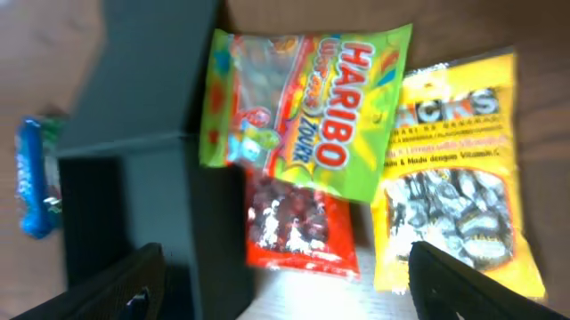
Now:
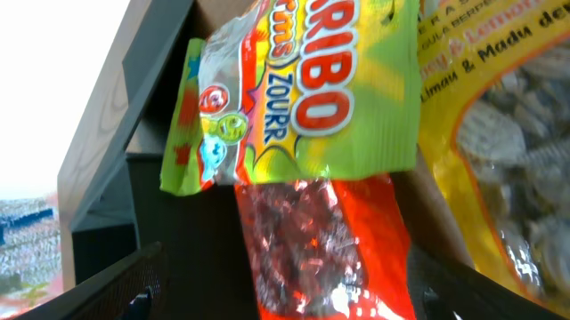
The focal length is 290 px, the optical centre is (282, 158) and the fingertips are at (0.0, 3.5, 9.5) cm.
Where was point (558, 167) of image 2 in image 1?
[416, 209]
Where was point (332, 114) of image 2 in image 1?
[336, 159]
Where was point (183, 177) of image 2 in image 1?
[213, 154]
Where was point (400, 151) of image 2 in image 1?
[367, 193]
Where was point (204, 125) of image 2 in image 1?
[248, 132]
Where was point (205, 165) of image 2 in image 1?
[230, 150]
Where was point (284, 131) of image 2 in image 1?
[307, 158]
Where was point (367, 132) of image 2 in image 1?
[354, 178]
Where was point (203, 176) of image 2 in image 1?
[227, 157]
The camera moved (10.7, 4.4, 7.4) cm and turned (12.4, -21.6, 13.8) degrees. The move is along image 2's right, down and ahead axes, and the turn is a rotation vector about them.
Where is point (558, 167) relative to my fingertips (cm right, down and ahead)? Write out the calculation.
Match in image 1: (416, 209)
Lens distortion: small
With the camera's turn undone = (416, 209) rotated by (-12.4, 21.6, -13.8) degrees = (625, 242)
Parallax in y = 242 - 167 = 75 px
Pixels from centre = 242 - 158 = 84 px
Depth = (focal length * move down - pixels from centre * move ahead) / parallax = (290 * 4.4 - 84 * 7.4) / 75 = (1276 - 621.6) / 75 = 654.4 / 75 = 8.7 cm
Right of the camera: about 8.4 cm
Down from the camera: about 0.3 cm
Offset = (right, down, depth) - fingertips = (8.4, 0.3, 8.7) - (0.0, 3.5, 9.5) = (8.4, -3.2, -0.8) cm
Would closing now pinch that exact spot? no
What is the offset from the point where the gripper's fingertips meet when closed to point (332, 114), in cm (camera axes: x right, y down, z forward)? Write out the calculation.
Match in image 1: (336, 159)
Lens distortion: small
With the camera's turn undone = (336, 159) rotated by (-12.4, 21.6, -13.8) degrees = (473, 198)
Parallax in x = 473 - 332 = 141 px
Pixels from centre = 473 - 282 = 191 px
Depth = (focal length * move right - pixels from centre * move ahead) / parallax = (290 * 10.7 - 191 * 7.4) / 141 = (3103 - 1413.4) / 141 = 1689.6 / 141 = 12.0 cm
Right of the camera = (x - centre x) * depth / focal length = (332 - 282) * 12.0 / 290 = 2.1 cm
Down from the camera = (y - centre y) * depth / focal length = (114 - 158) * 12.0 / 290 = -1.8 cm
Offset = (right, down, depth) - fingertips = (2.1, -1.8, 12.0) - (0.0, 3.5, 9.5) = (2.1, -5.3, 2.5) cm
Would closing now pinch that exact spot? no
